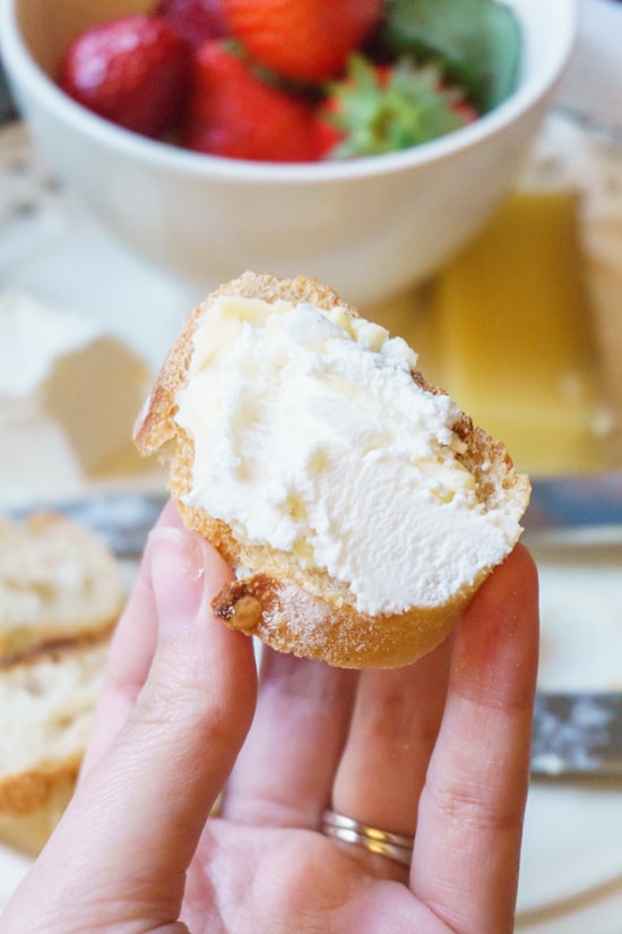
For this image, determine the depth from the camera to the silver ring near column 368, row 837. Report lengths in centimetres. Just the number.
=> 29.8
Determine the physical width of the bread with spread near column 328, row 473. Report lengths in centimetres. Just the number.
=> 5.4
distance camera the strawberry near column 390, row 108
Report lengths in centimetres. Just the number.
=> 35.7
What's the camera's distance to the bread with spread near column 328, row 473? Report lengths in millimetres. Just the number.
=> 244
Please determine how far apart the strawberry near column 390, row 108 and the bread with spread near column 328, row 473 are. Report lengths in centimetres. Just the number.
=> 14.7
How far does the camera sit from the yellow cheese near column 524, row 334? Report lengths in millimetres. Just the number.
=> 396
